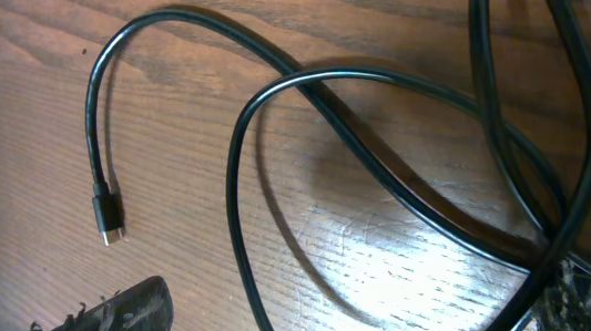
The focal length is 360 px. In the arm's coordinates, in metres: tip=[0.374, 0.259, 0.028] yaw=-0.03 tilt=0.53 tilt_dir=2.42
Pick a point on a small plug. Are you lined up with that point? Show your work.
Small plug: at (109, 219)
Where the gripper would land: (383, 269)
Offset right in the image ≈ -0.142 m
Offset up in the image ≈ 0.006 m
Image right, in the arm's axes = (cos(yaw), sin(yaw)) = (cos(-0.03), sin(-0.03)) = (1.000, -0.030)
Image up, in the arm's axes = (-sin(yaw), cos(yaw)) = (0.030, 1.000)
Move = offset right × image right + offset up × image up = -0.142 × (1.000, -0.030) + 0.006 × (0.030, 1.000) = (-0.142, 0.010) m
Goal = tip + move = (0.374, 0.259) + (-0.142, 0.010) = (0.232, 0.269) m
Length of the move = √((-0.142)² + 0.010²) = 0.142 m
Lined up (within 0.02 m)? 0.142 ≥ 0.02, so no
